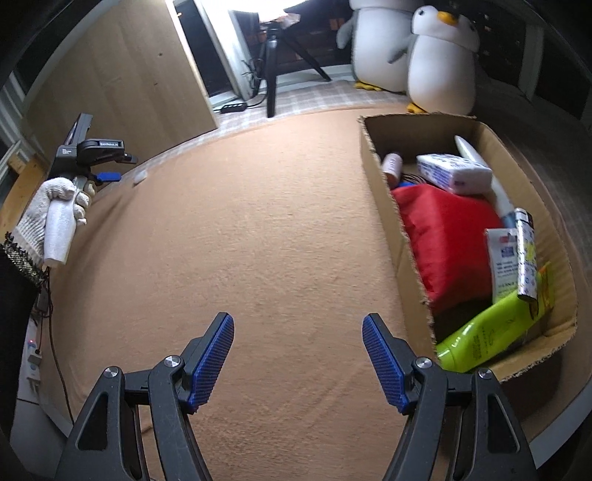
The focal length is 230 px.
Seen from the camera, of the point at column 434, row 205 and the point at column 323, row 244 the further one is the point at column 323, row 244.
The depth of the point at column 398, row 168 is 203 mm.
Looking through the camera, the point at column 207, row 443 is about 152 mm away.
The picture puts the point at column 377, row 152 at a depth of 236 mm.
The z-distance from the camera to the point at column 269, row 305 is 204 mm.
